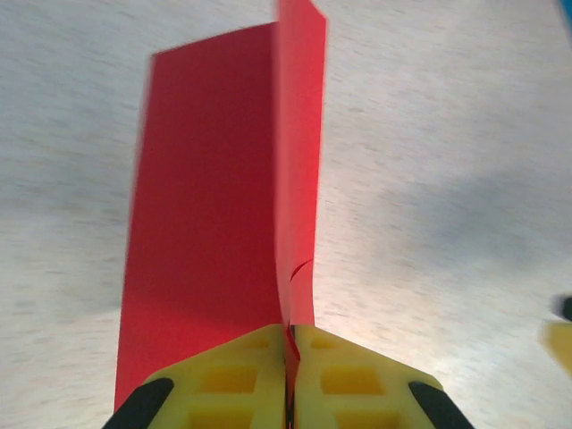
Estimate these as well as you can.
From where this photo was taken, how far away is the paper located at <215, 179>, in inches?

Around 7.5in.

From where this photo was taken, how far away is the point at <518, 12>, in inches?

Around 19.0in.

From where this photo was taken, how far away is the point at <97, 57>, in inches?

Around 11.8in.

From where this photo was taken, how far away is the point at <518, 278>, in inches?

Around 14.9in.

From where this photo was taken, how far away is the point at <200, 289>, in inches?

Around 7.2in.

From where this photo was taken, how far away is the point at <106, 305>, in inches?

Around 10.3in.

